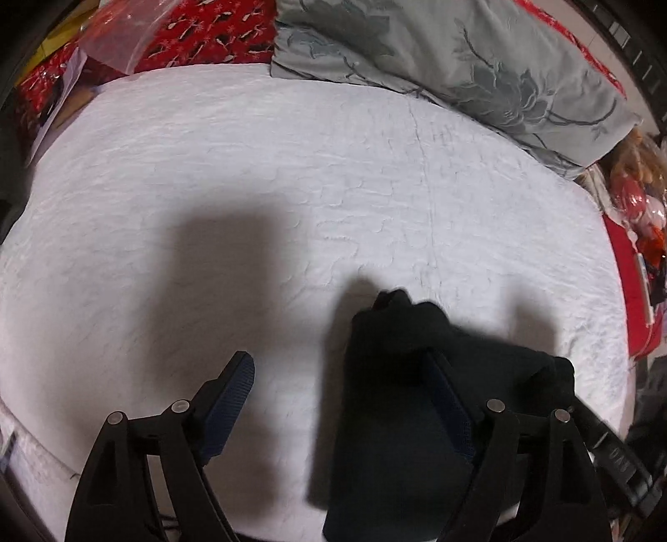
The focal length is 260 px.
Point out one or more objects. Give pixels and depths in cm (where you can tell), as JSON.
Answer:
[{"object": "white quilt", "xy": [291, 187]}, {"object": "clear plastic bag", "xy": [138, 37]}, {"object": "grey flowered pillow", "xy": [458, 62]}, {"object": "black pants", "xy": [399, 437], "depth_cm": 13.8}]

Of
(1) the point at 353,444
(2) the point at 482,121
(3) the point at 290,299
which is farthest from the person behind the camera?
(2) the point at 482,121

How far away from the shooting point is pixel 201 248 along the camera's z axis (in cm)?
20.6

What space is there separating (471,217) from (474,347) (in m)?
0.161

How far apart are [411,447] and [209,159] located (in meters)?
0.331

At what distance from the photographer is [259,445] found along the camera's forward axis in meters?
0.159

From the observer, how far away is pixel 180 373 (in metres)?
0.167

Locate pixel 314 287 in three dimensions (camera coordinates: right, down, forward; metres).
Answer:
(-0.017, 0.005, 0.205)

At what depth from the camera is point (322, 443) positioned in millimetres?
166

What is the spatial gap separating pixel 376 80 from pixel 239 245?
349 mm

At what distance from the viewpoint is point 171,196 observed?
222 millimetres

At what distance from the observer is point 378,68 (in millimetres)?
294

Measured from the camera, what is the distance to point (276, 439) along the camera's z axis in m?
0.163

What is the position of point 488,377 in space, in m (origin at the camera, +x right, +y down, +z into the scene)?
(0.111, 0.069, 0.153)

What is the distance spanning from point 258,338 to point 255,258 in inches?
2.64

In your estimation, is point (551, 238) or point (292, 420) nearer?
point (292, 420)

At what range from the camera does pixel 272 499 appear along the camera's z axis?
0.144 meters

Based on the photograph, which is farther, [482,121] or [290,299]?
[482,121]
